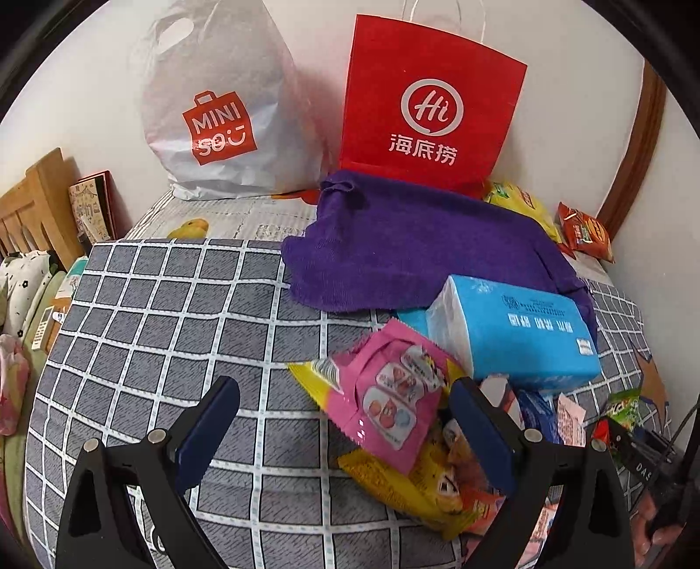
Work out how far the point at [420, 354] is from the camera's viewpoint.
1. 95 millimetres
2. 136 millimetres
2

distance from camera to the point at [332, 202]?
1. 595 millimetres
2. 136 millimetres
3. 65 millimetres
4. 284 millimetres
4

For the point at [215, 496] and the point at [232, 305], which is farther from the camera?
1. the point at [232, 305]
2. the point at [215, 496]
1

